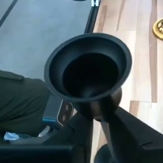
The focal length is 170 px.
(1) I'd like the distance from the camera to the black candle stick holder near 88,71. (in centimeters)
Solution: The camera sees the black candle stick holder near 88,71 at a depth of 9.4 cm.
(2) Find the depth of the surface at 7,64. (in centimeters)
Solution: From the viewpoint of this photo, the surface at 7,64 is 170.0 cm away.
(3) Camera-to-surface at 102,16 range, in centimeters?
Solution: Along the camera's viewing axis, the surface at 102,16 is 43.2 cm out.
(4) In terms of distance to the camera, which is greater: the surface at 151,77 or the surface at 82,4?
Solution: Of the surface at 151,77 and the surface at 82,4, the more remote from the camera is the surface at 82,4.
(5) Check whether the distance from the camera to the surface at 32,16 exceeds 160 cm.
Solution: yes
